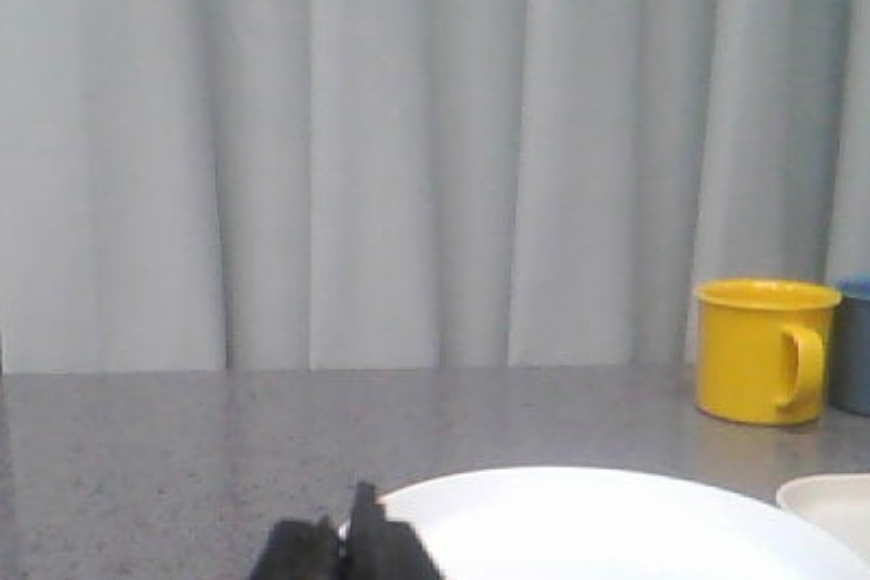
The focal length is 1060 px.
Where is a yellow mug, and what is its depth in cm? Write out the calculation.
Pixel: (764, 326)
Opposite edges: (700, 347), (826, 354)
Apparent size = √((826 − 700)² + (354 − 347)²) = 126 px
Physical size ≈ 6.8 cm
Depth = focal length × physical size / apparent size = 1060 × 6.8 / 126 = 57.2 cm
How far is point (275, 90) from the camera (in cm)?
69.4
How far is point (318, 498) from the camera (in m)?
0.497
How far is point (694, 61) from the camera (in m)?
0.691
